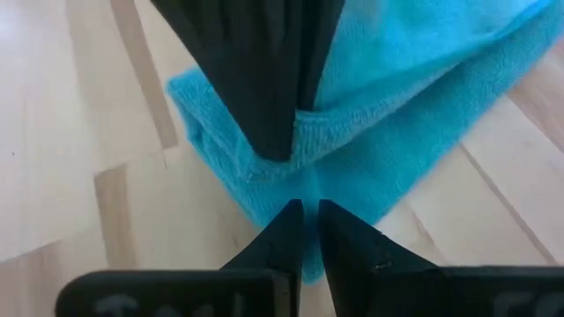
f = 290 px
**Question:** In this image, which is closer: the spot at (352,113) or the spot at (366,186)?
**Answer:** spot at (352,113)

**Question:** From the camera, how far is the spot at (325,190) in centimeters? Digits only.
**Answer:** 13.0

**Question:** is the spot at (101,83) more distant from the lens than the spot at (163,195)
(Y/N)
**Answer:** Y

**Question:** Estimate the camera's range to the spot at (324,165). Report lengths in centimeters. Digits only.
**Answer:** 13.4

